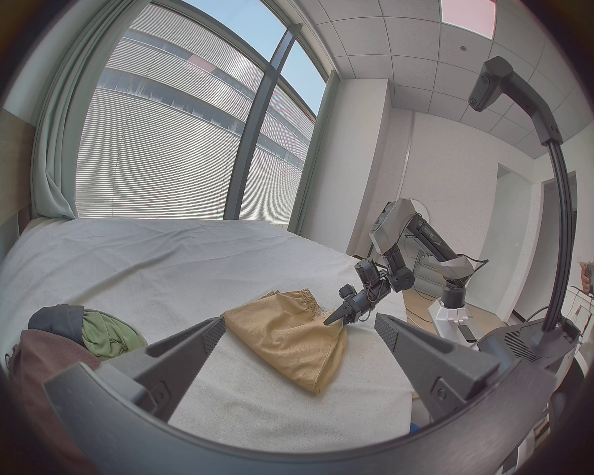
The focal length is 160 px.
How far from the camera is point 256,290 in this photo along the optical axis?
0.492 meters

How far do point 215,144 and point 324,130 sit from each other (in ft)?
5.283

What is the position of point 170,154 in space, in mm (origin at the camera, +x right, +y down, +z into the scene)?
(-906, -599, 886)

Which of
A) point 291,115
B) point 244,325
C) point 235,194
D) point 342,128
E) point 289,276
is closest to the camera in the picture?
point 244,325

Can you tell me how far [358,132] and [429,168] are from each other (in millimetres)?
1408

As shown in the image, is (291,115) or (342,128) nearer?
(291,115)

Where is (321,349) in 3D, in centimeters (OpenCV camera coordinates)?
(5.2, 23.2, 28.8)

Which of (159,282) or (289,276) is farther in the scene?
(289,276)

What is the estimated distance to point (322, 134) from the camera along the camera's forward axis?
2.061 m

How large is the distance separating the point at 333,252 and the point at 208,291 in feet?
3.262

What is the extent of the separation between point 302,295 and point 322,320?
0.327 feet

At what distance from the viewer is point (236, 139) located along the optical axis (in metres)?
1.322

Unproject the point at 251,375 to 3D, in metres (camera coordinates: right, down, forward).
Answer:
(-0.082, 0.250, 0.228)

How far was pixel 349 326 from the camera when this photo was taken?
1.409 ft

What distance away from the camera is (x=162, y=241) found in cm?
58.8

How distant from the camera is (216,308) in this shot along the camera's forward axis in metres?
0.361

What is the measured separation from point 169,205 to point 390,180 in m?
2.999

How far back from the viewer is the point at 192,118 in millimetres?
905

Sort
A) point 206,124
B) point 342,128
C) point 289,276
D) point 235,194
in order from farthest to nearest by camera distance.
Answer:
point 342,128 > point 235,194 > point 206,124 > point 289,276

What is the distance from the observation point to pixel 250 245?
34.66 inches

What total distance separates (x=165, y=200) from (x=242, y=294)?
3.471 ft

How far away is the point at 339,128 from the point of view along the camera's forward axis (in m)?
1.994
